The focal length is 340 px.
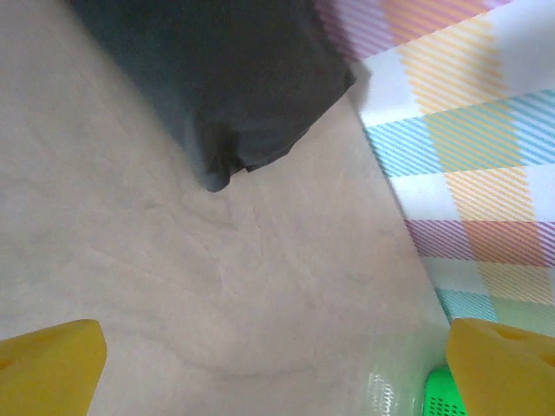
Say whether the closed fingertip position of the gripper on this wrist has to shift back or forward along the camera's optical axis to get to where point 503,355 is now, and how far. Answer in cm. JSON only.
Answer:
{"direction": "back", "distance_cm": 2.1}

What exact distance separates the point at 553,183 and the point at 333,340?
0.306 m

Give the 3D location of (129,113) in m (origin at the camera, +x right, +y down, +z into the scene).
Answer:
(-0.108, -0.072, 0.256)

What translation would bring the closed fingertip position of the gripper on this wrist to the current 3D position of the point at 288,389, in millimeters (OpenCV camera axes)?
(16, 159, 271)

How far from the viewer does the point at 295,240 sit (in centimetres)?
37.1

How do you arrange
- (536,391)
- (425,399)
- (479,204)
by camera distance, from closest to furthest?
(536,391) < (479,204) < (425,399)

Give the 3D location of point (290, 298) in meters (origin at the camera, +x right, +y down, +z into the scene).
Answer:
(0.020, 0.096, 0.367)

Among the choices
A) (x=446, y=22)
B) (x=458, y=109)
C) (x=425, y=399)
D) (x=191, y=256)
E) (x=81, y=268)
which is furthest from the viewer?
(x=425, y=399)

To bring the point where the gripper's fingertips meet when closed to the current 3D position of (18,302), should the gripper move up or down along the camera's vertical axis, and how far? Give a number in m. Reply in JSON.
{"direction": "down", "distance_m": 0.023}

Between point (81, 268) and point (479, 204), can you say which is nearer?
point (81, 268)

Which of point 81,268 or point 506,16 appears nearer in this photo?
point 81,268

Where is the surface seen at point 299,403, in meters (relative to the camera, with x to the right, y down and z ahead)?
(0.030, 0.216, 0.375)

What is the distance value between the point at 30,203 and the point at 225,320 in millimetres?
182

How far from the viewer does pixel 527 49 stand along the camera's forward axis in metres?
0.303

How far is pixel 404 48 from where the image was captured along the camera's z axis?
36.0 cm

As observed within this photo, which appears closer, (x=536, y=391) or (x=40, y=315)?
(x=536, y=391)

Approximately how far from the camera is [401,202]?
0.517 m

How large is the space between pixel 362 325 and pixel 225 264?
24.3 cm

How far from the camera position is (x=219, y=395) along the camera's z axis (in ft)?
1.008

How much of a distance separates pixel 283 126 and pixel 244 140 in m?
0.039

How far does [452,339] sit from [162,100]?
226mm

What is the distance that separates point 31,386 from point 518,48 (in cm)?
40.4

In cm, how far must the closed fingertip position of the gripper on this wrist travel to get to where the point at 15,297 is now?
20.0

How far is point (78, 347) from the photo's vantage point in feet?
0.269

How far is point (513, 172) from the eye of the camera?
1.275ft

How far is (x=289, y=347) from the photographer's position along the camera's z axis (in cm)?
36.5

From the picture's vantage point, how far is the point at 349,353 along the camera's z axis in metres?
0.436
